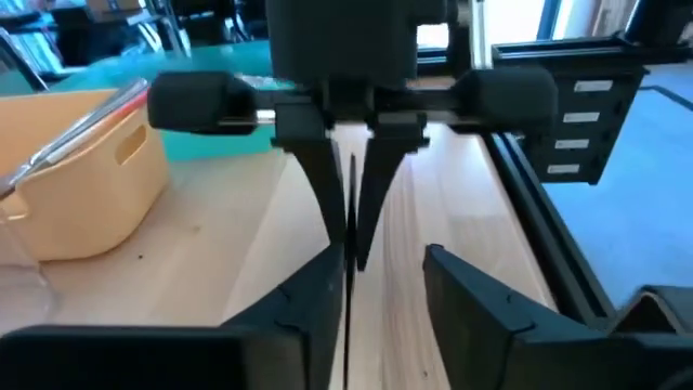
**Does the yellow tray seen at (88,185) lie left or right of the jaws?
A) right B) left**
B

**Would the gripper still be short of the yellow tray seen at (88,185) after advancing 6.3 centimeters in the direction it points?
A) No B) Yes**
B

